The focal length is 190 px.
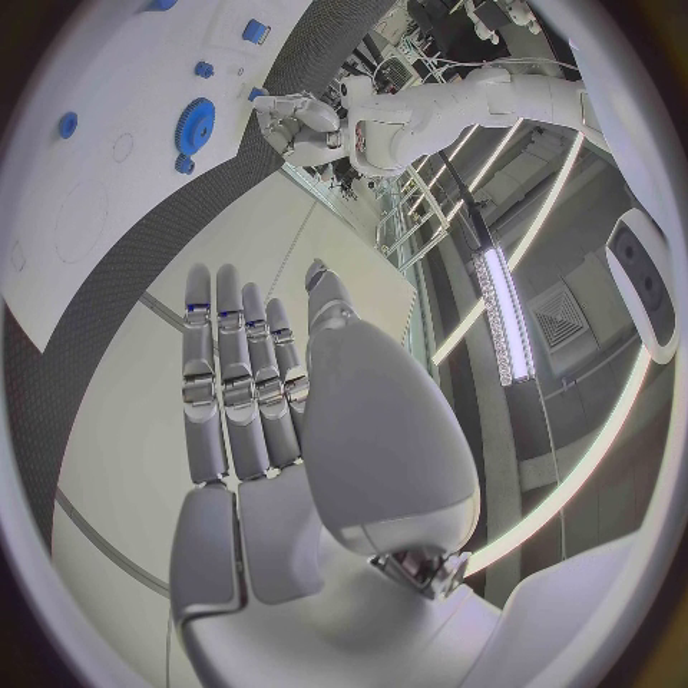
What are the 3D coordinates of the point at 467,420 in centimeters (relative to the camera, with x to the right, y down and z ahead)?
(141.5, 66.9, 176.9)

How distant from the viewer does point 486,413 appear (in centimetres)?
162.5

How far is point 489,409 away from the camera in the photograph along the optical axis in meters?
1.614

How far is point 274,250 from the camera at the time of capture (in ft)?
3.588

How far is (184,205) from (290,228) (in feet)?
3.226

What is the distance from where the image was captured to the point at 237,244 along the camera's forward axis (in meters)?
1.007

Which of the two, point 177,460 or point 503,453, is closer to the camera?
point 177,460

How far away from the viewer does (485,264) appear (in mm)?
533

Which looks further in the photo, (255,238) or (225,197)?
(255,238)

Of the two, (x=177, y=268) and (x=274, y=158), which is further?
(x=177, y=268)

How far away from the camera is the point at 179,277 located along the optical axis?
878mm

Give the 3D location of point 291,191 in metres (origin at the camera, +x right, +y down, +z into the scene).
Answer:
(-0.296, -0.790, 1.091)

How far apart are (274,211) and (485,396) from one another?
2.349 metres

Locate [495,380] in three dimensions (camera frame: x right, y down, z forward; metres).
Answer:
(1.669, 0.312, 1.644)

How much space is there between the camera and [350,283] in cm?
124.4

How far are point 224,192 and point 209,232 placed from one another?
83.7cm

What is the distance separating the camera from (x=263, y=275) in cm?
108.1

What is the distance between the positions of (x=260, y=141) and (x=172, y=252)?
0.266 metres

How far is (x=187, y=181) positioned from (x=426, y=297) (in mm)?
2828

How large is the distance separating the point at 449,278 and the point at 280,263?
2430mm

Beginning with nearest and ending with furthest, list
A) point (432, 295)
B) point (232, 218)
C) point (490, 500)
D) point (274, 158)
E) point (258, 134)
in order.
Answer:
point (258, 134) → point (274, 158) → point (232, 218) → point (490, 500) → point (432, 295)

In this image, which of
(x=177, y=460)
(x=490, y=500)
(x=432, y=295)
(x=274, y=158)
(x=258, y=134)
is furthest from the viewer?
(x=432, y=295)

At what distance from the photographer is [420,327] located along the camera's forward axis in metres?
2.505
